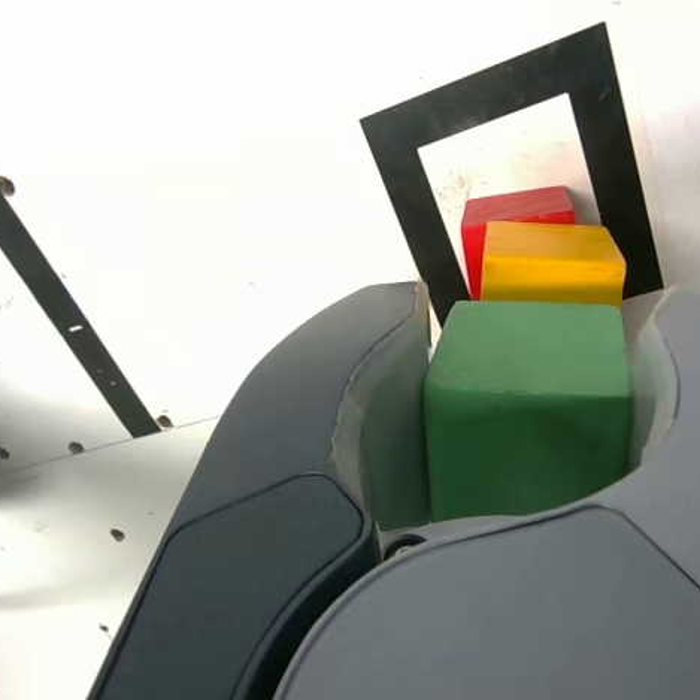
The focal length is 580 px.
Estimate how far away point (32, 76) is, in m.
0.240
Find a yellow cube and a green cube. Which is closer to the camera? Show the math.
Yellow cube: pixel (536, 263), depth ≈ 16.6 cm
Green cube: pixel (529, 409), depth ≈ 10.9 cm
Compare the depths: 10.9 < 16.6
Closer: green cube
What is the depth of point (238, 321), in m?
0.280
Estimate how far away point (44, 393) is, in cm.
31.7
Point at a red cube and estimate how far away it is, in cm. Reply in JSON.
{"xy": [545, 203], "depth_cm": 21.3}
